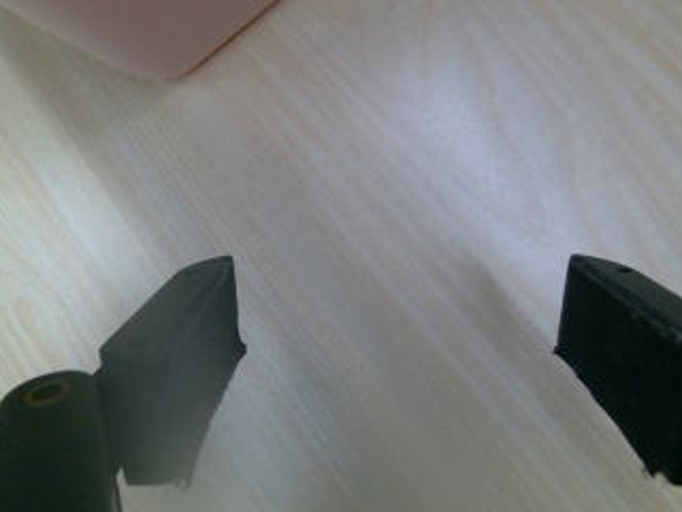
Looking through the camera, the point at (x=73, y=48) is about 17.4cm away.
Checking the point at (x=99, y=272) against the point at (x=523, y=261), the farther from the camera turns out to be the point at (x=99, y=272).
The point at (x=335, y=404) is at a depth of 16.2cm.
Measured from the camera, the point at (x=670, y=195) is 14.2cm away.
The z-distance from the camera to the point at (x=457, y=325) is 15.4cm.
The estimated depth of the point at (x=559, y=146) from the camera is 14.7cm.
